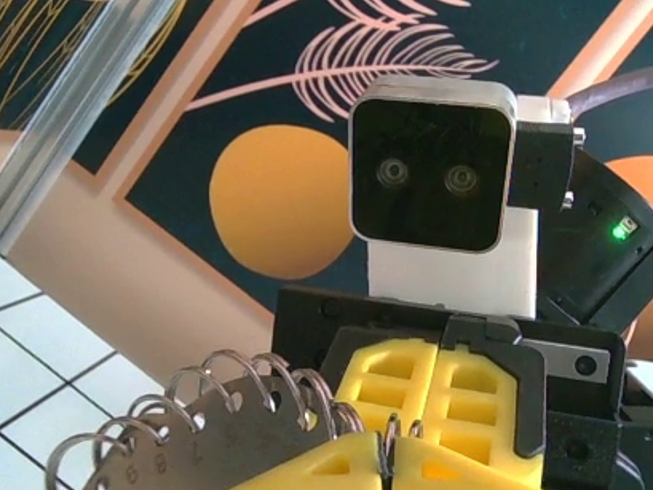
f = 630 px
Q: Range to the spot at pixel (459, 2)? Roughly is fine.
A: 0.66 metres
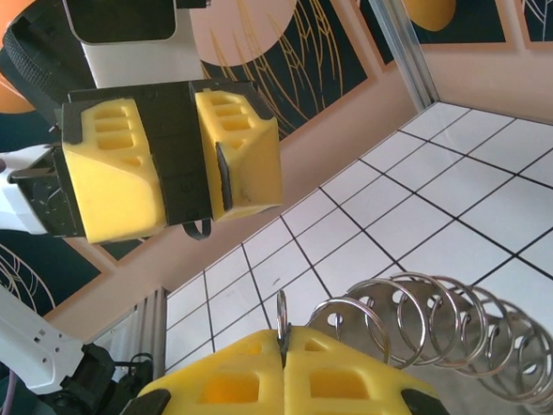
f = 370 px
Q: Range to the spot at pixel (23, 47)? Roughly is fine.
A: 0.21 metres
